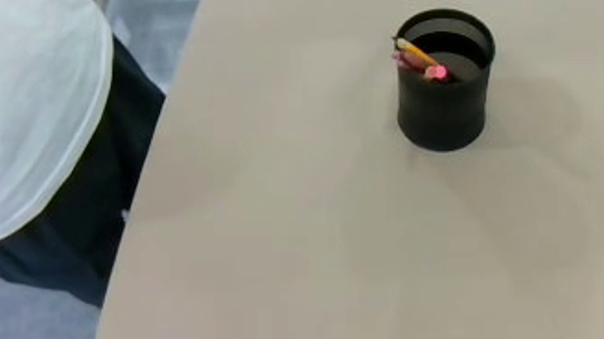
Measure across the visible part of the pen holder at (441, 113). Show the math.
Real size: about 12.3 cm
Edge pixels: (445, 10), (445, 150)
Size in pixels = 150 - 10 = 140 px
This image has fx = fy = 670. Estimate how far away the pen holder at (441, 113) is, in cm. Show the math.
Distance = focal length * real size / size in pixels = 670 * 12.3 / 140 = 58.9 cm
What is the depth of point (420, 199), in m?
0.579
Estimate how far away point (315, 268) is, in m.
0.556
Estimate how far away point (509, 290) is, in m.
0.534
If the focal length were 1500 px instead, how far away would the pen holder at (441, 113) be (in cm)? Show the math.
Distance = focal length * real size / size in pixels = 1500 * 12.3 / 140 = 131.8 cm
